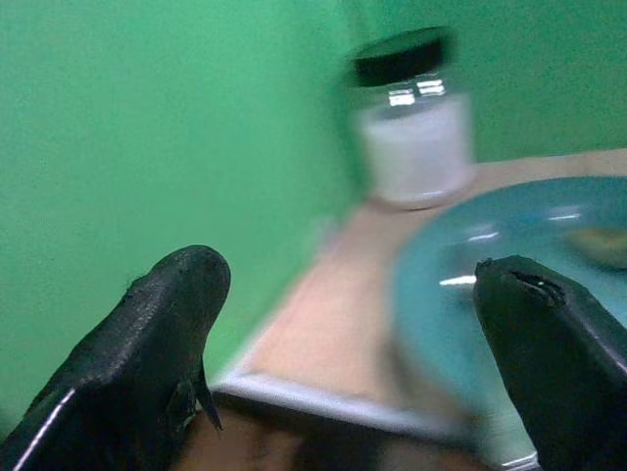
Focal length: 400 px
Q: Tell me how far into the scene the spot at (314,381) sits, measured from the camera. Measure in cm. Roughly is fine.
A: 27 cm
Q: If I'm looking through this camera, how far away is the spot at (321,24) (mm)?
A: 366 mm
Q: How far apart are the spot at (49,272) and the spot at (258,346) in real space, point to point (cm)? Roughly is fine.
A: 16 cm
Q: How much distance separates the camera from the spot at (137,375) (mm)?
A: 62 mm
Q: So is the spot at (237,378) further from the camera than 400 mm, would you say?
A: nope
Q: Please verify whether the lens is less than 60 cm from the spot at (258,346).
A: yep
